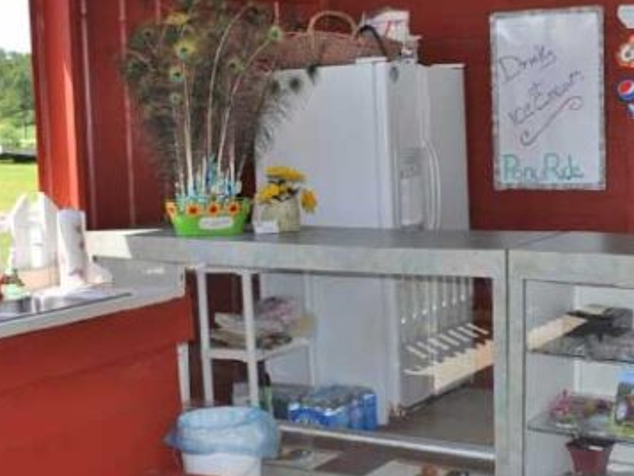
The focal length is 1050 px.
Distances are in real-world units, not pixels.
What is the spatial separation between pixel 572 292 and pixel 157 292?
1.64m

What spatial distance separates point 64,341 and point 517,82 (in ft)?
9.96

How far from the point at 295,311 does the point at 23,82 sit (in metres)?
1.64

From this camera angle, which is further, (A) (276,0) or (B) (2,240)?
(A) (276,0)

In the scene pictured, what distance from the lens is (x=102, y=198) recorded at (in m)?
5.04

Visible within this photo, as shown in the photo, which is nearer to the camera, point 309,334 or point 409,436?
point 409,436

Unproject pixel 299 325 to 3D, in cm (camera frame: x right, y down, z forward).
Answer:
(-8, 43, 520)

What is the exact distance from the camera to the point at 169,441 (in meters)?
4.27

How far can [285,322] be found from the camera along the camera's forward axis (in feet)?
16.9

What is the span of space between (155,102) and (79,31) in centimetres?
56

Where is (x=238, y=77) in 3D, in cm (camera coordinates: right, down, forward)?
(-34, -70, 462)

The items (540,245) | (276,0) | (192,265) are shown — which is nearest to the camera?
(540,245)

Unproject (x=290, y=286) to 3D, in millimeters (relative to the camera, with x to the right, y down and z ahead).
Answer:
(-131, 248, 5459)

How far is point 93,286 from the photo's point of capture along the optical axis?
446 cm

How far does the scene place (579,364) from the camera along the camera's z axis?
4.12 m

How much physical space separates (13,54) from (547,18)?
275 cm

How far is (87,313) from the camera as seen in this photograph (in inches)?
154

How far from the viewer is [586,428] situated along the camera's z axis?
380 cm

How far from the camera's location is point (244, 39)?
15.3 ft

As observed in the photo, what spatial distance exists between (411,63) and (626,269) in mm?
2189

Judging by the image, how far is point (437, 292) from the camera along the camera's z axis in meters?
5.48

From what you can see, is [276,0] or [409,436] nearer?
[409,436]

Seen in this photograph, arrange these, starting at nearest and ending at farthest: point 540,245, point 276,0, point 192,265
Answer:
1. point 540,245
2. point 192,265
3. point 276,0
